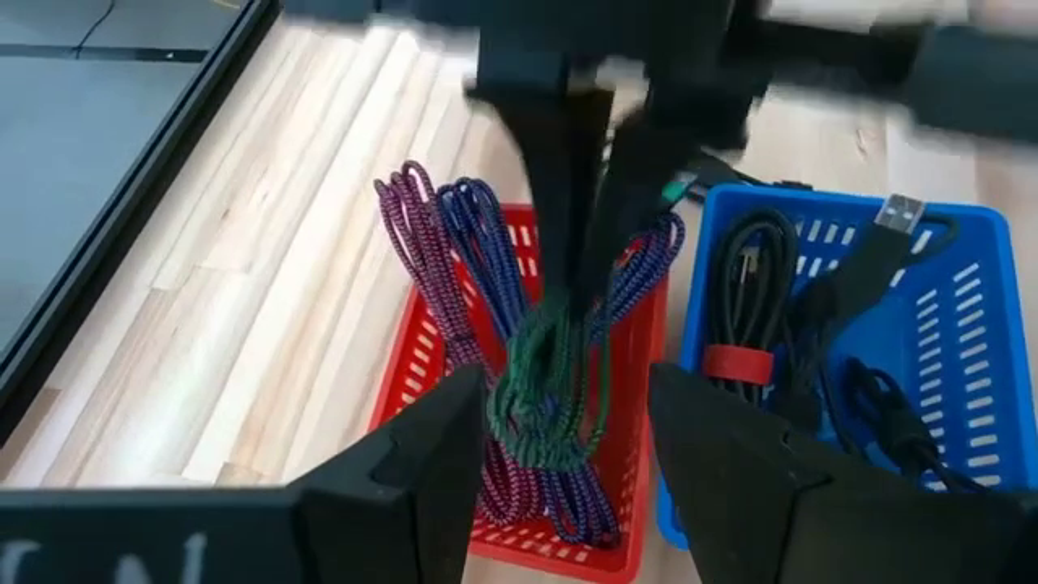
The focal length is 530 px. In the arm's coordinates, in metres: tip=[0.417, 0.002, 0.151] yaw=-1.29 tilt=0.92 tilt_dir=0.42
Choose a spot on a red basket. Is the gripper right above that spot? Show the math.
Red basket: pixel (425, 351)
Where the gripper would land: (603, 498)
Offset right in the image ≈ -0.077 m
Offset up in the image ≈ 0.067 m
Image right, in the arm's axes = (cos(yaw), sin(yaw)) = (cos(-1.29), sin(-1.29)) = (0.277, -0.961)
Image up, in the arm's axes = (-sin(yaw), cos(yaw)) = (0.961, 0.277)
Move = offset right × image right + offset up × image up = -0.077 × (0.277, -0.961) + 0.067 × (0.961, 0.277) = (0.043, 0.093) m
Goal = tip + move = (0.417, 0.002) + (0.043, 0.093) = (0.460, 0.095) m
Distance to move = √(0.043² + 0.093²) = 0.102 m
Lined up (within 0.02 m)? 0.102 ≥ 0.02, so no
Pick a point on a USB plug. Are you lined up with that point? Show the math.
USB plug: pixel (899, 211)
Where the gripper would land: (603, 498)
Offset right in the image ≈ 0.113 m
Offset up in the image ≈ 0.081 m
Image right, in the arm's axes = (cos(yaw), sin(yaw)) = (cos(-1.29), sin(-1.29)) = (0.277, -0.961)
Image up, in the arm's axes = (-sin(yaw), cos(yaw)) = (0.961, 0.277)
Move = offset right × image right + offset up × image up = 0.113 × (0.277, -0.961) + 0.081 × (0.961, 0.277) = (0.109, -0.086) m
Goal = tip + move = (0.417, 0.002) + (0.109, -0.086) = (0.526, -0.084) m
Distance to move = √(0.109² + (-0.086)²) = 0.139 m
Lined up (within 0.02 m)? 0.139 ≥ 0.02, so no
